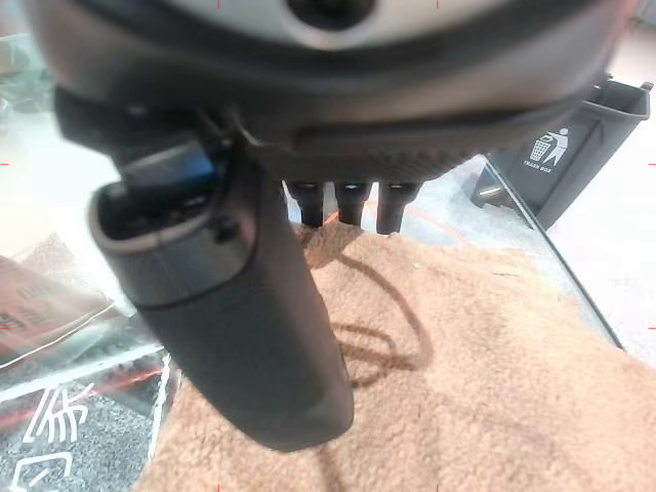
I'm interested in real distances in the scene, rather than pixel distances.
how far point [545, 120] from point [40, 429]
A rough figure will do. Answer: 22 cm
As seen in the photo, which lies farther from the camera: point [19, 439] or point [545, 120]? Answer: point [19, 439]
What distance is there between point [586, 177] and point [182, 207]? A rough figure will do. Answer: 99 cm
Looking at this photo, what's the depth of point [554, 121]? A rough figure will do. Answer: 5 cm
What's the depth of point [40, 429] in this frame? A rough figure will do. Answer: 15 cm
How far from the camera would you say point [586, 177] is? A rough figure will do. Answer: 77 cm
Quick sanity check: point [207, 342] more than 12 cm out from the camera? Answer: nope
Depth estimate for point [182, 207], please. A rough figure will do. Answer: 5 cm
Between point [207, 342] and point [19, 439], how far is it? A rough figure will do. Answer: 16 cm
